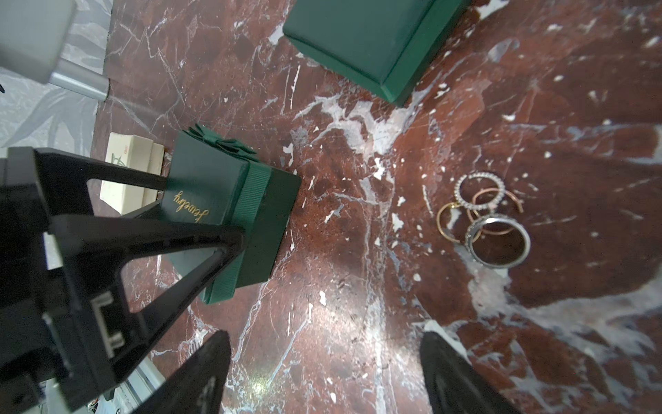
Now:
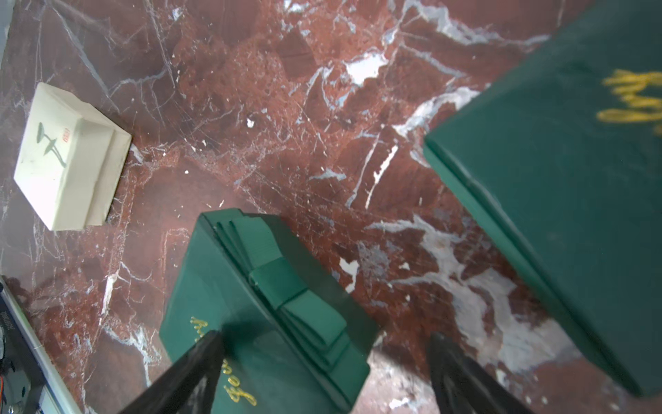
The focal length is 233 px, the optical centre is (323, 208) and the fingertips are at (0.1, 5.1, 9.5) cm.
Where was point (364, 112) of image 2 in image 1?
[281, 57]
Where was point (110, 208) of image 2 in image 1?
[157, 194]
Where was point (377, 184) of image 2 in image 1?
[293, 92]
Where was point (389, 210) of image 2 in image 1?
[302, 102]
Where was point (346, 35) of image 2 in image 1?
[265, 23]
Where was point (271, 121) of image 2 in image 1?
[236, 91]
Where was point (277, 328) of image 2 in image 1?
[214, 150]
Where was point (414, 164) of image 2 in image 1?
[310, 68]
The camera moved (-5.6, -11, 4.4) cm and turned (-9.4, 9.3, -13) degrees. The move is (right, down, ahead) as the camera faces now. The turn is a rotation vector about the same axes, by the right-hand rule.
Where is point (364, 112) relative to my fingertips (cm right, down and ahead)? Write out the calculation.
In image 1: (281, 57)
Lens distortion: small, but non-square pixels can throw off triangulation
Depth by eye ≈ 12.5 cm
Right of the camera ≈ 2.2 cm
Down from the camera ≈ -4.8 cm
From the fingertips = (right, down, depth) - fingertips = (2.2, -4.8, 12.5) - (0.1, 5.1, 9.5) = (2.1, -9.9, 3.0) cm
Is that point where the fingertips would close? no
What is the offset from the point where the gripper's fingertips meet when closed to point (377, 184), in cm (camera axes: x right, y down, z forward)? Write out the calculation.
In image 1: (293, 92)
Lens distortion: small
With the camera's turn undone = (293, 92) rotated by (9.4, -9.3, 13) degrees = (284, 27)
Parallax in y = 27 - 184 = -157 px
Pixels from centre = 27 - 208 = -181 px
Depth = (focal length · move down - pixels from centre · move ahead) / parallax = (233 · (-11) - (-181) · 4.4) / (-157) = (-2563 - (-796.4)) / (-157) = -1766.6 / (-157) = 11.3 cm
Right of the camera = (x - centre x) · depth / focal length = (377 - 323) · 11.3 / 233 = 2.6 cm
Down from the camera = (y - centre y) · depth / focal length = (184 - 208) · 11.3 / 233 = -1.2 cm
From the fingertips = (right, down, depth) - fingertips = (2.6, -1.2, 11.3) - (0.1, 5.1, 9.5) = (2.5, -6.3, 1.8) cm
Is that point where the fingertips would close? no
